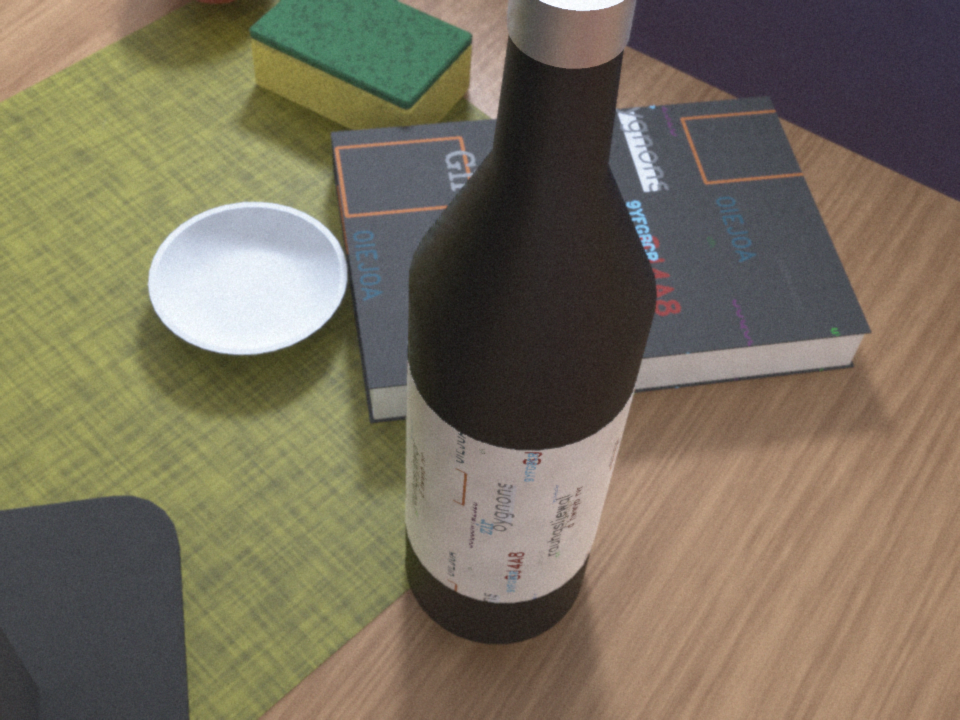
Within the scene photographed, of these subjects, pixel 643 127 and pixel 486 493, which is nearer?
pixel 486 493

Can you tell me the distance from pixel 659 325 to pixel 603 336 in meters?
0.22

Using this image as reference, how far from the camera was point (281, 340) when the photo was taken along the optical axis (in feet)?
1.93

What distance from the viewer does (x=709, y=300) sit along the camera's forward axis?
592 mm

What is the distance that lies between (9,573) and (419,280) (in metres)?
0.24

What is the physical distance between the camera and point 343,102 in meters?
0.67

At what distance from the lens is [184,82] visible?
0.70m

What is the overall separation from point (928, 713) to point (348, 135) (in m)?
0.38

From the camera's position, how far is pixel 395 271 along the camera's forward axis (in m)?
0.59

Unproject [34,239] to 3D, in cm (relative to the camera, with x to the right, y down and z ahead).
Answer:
(-22.0, -5.9, 62.8)

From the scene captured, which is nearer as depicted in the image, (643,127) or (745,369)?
(745,369)

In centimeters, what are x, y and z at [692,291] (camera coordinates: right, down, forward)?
(9.9, -3.2, 59.4)

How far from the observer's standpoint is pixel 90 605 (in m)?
0.51

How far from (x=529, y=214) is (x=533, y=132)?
0.03 m

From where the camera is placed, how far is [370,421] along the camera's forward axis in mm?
575

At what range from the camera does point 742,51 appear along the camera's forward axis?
2.892ft

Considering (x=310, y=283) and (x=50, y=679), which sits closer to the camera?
(x=50, y=679)

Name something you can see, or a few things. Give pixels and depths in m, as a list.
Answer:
- bottle (525, 339): 0.359 m
- sponge (362, 61): 0.659 m
